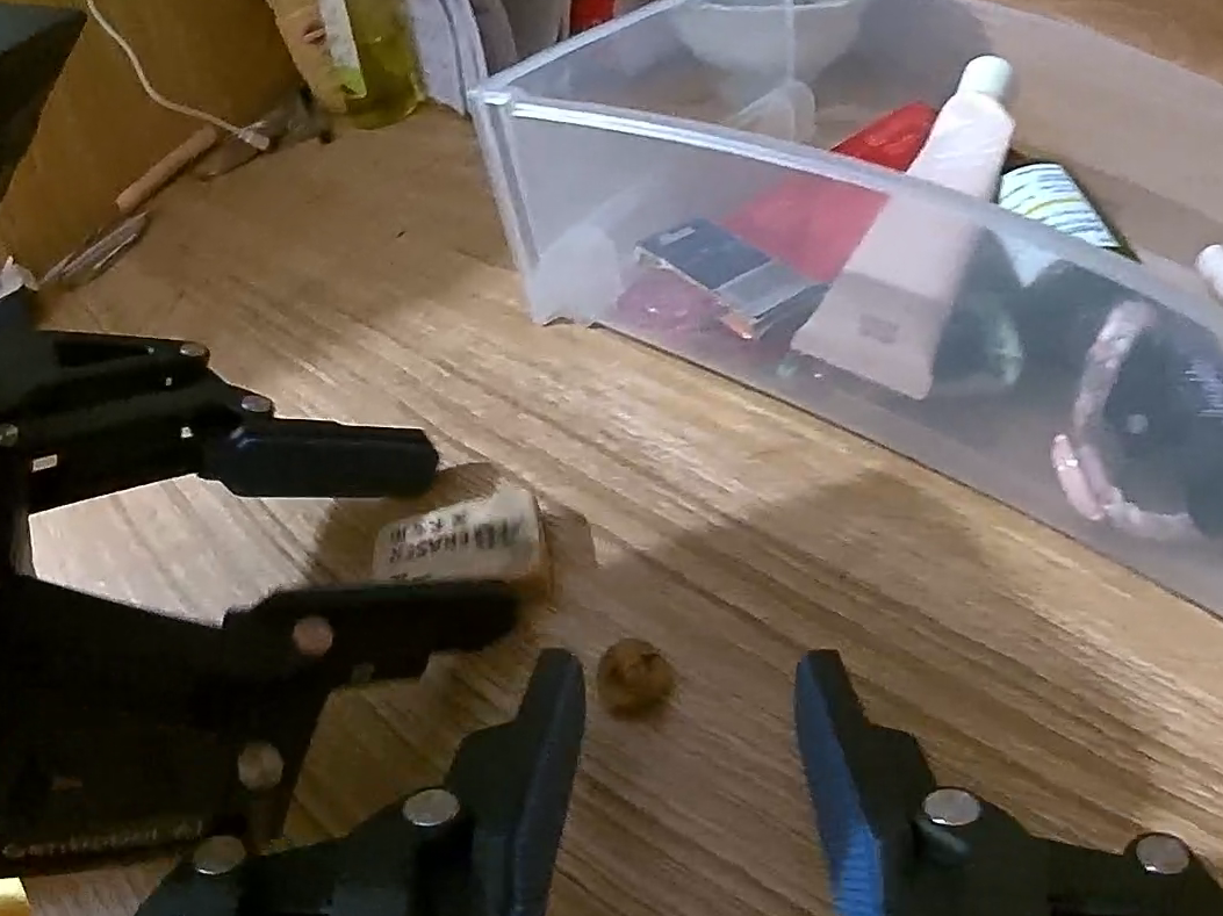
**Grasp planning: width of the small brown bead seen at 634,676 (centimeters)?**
1.6 cm

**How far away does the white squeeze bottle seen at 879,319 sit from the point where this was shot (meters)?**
0.141 m

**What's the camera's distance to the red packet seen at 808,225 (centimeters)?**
13.2 cm

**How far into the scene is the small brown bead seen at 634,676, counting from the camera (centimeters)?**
14.3 cm

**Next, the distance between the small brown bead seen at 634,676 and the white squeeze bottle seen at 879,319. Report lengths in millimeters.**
89 mm

